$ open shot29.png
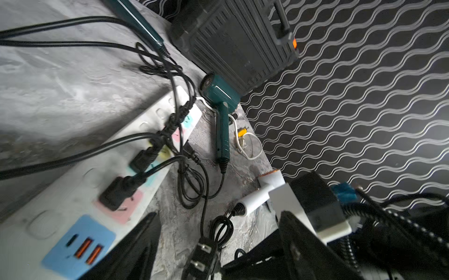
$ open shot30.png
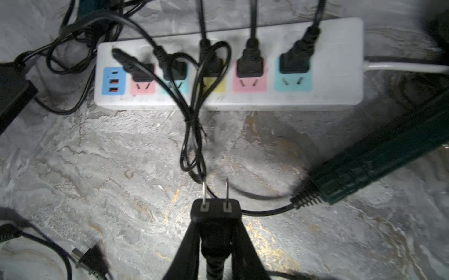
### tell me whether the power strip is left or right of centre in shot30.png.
Right.

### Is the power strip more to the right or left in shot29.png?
Left.

